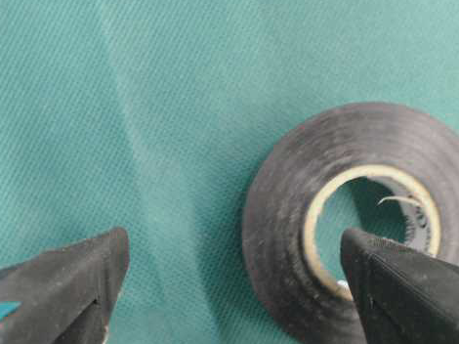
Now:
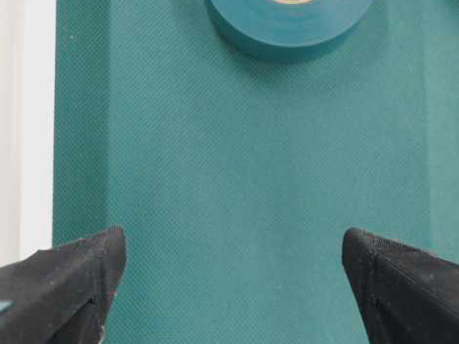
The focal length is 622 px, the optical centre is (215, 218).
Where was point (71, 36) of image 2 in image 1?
out of view
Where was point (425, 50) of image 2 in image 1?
out of view
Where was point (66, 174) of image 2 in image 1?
out of view
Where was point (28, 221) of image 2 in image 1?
out of view
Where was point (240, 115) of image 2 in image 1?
out of view
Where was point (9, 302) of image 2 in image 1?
on the gripper
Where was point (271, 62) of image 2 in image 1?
out of view
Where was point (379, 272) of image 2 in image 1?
on the gripper
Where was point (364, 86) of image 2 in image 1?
out of view
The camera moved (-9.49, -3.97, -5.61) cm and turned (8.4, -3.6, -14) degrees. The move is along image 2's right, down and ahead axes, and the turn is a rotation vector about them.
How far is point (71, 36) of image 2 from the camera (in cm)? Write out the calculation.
Match in image 1: out of view, so can't triangulate
Estimated depth ≈ 25.0 cm
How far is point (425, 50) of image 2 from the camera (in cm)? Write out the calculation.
Match in image 1: out of view, so can't triangulate
Estimated depth ≈ 25.2 cm
